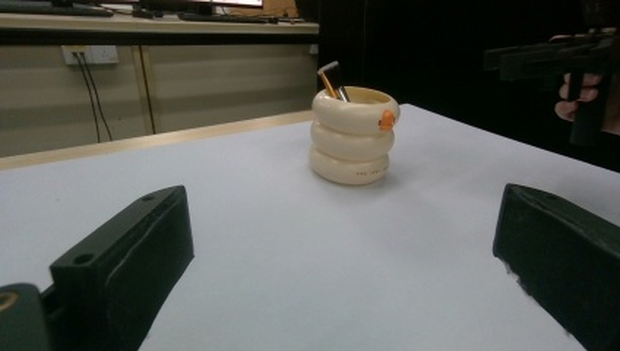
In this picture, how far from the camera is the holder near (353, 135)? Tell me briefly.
The camera is separated from the holder near (353, 135) by 34.6 centimeters.
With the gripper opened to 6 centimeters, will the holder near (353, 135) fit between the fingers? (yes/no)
No.
